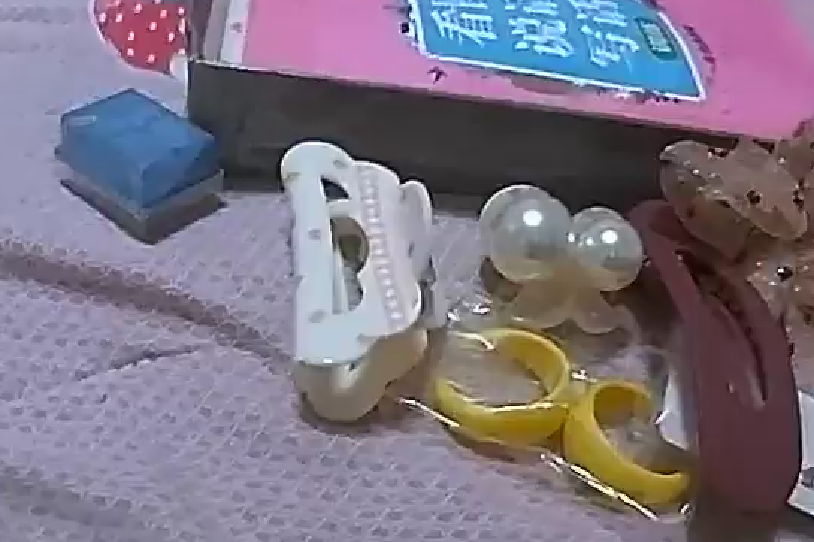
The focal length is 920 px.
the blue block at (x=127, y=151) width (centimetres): 3.5
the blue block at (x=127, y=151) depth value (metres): 0.257
